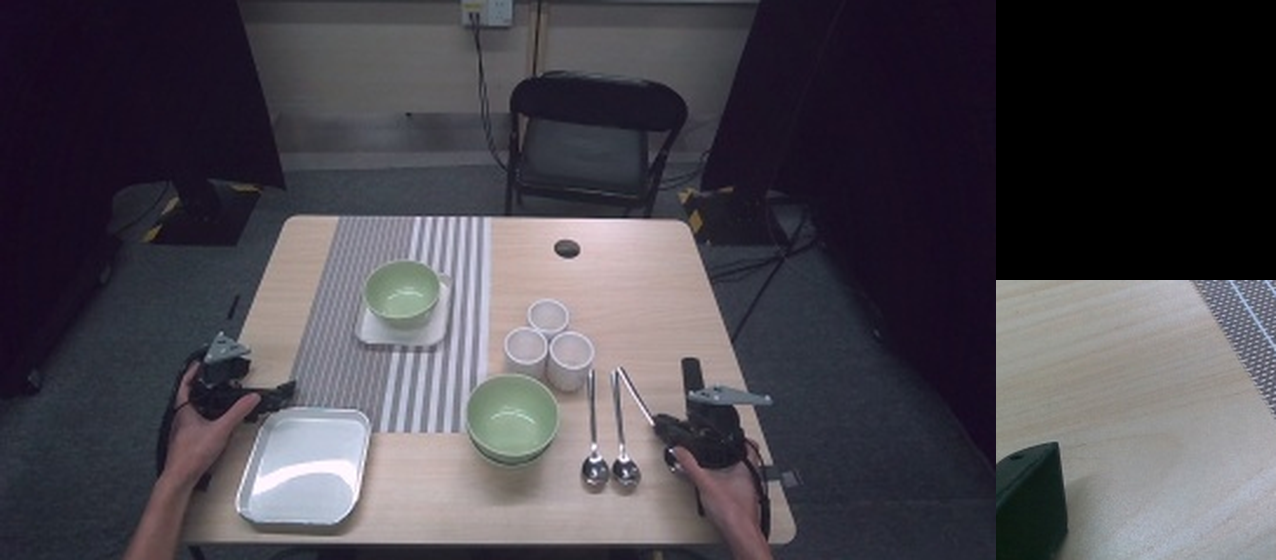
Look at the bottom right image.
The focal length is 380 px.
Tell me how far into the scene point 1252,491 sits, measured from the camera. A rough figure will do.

100 mm

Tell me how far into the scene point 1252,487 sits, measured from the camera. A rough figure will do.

101 mm

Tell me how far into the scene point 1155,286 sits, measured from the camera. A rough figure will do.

145 mm

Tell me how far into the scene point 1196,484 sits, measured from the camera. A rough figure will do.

103 mm

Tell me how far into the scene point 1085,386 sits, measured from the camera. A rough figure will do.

125 mm

